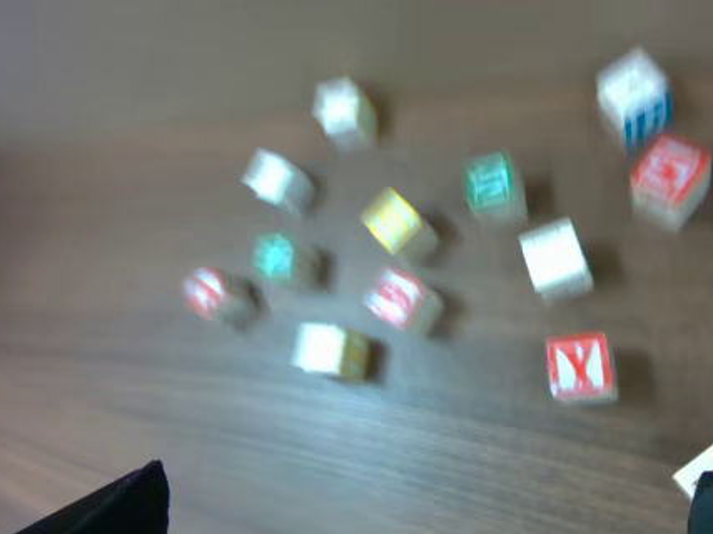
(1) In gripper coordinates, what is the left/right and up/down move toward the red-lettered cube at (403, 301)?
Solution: The sideways and vertical offset from the gripper's axis to the red-lettered cube at (403, 301) is 1.7cm left and 6.8cm down.
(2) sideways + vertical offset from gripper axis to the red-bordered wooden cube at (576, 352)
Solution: The sideways and vertical offset from the gripper's axis to the red-bordered wooden cube at (576, 352) is 7.5cm right and 7.0cm down.
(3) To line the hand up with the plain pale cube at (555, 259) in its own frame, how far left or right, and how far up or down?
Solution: The alignment correction needed for the plain pale cube at (555, 259) in the gripper's own frame is 6.8cm right and 3.3cm down.
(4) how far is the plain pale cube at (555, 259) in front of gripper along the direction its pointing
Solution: Along where the gripper points, the separation between its tips and the plain pale cube at (555, 259) is 21.0cm.
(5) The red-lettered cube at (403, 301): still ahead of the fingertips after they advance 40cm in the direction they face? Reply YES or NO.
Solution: NO
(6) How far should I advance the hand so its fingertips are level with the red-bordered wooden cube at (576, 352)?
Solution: Ignoring sideways offset, the red-bordered wooden cube at (576, 352) is ahead of the fingertips along the approach axis by 17.0cm.
